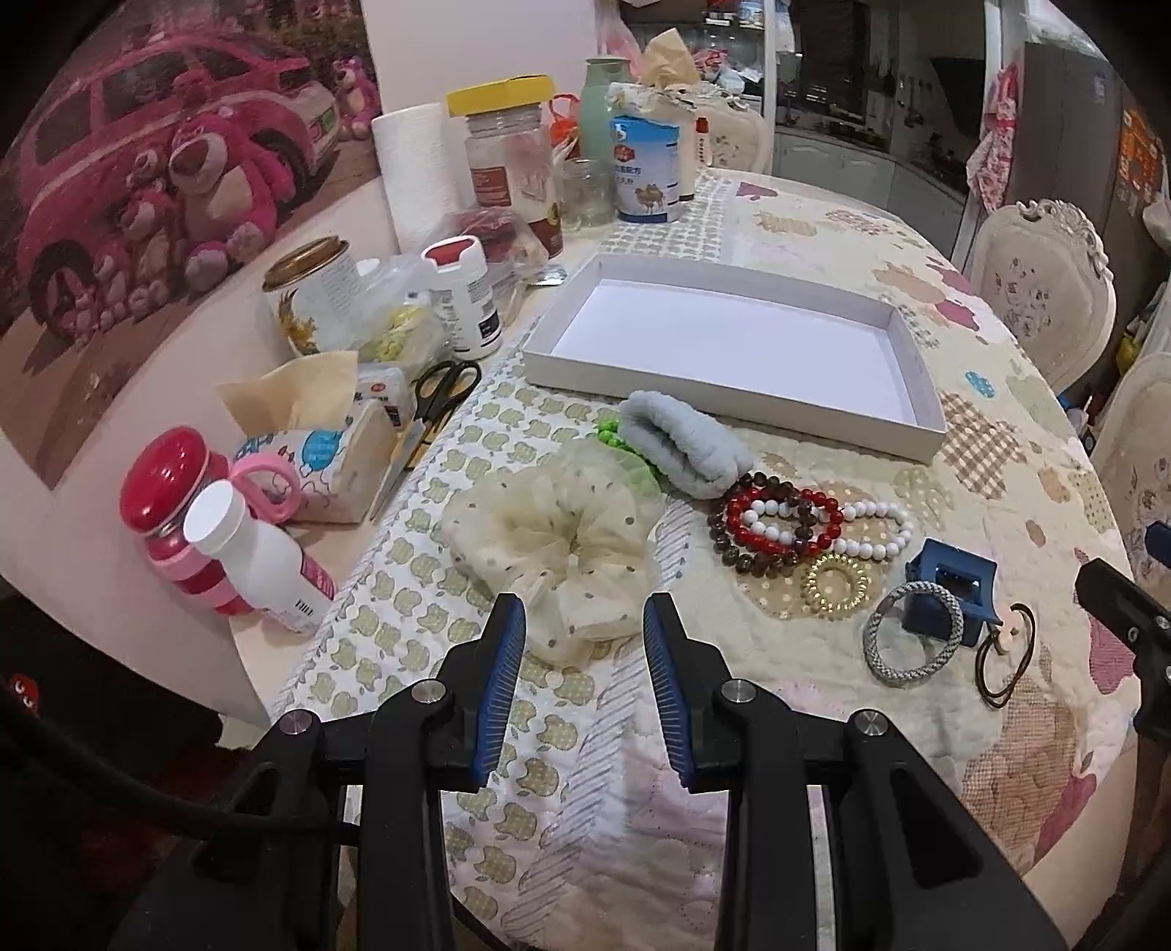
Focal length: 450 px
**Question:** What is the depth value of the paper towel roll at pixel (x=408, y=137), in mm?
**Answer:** Depth: 343 mm.

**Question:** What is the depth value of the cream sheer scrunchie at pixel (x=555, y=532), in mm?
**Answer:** Depth: 242 mm.

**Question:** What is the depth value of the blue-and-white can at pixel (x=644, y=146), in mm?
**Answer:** Depth: 493 mm.

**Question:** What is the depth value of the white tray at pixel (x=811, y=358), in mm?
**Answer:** Depth: 357 mm.

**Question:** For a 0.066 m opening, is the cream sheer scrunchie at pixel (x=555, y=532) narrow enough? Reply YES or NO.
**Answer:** NO

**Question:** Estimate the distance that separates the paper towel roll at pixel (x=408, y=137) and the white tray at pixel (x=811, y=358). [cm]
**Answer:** About 47.2 cm, straight-line.

